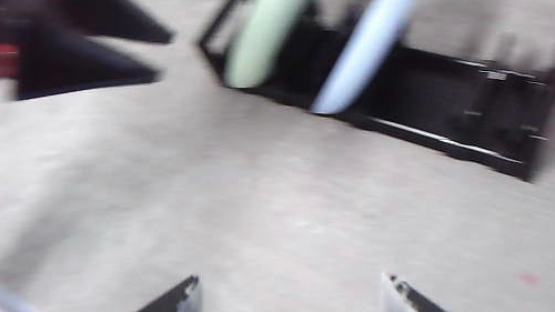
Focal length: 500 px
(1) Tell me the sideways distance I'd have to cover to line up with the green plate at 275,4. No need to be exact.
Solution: 1 in left to line up with the green plate at 275,4.
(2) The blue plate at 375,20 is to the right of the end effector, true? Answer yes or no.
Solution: yes
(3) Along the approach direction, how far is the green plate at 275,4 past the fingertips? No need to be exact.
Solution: Approx. 15 in.
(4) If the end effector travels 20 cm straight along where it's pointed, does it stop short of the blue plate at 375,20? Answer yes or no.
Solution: yes
